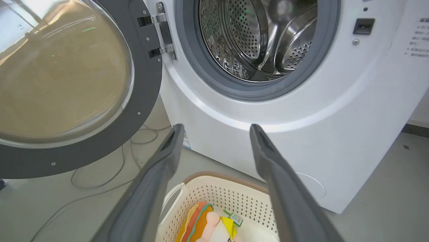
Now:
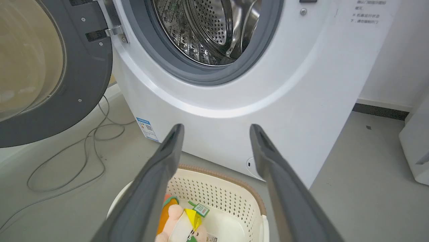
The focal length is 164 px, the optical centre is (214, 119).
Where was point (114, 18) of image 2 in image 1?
[166, 38]
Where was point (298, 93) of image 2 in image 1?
[345, 114]
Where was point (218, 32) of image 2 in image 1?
[251, 46]
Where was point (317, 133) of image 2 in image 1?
[361, 154]
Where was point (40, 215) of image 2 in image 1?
[83, 211]
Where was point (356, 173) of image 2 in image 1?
[393, 194]
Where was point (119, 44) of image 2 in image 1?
[168, 61]
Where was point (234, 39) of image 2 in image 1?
[267, 54]
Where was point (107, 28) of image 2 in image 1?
[160, 47]
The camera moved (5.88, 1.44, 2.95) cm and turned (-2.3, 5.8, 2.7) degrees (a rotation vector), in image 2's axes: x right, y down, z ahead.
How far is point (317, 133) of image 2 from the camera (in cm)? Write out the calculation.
In image 1: (361, 154)
Lens distortion: too large to triangulate
Depth ≈ 30.8 cm
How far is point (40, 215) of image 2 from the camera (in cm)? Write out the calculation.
In image 1: (83, 211)
Lens distortion: too large to triangulate
Depth ≈ 48.9 cm
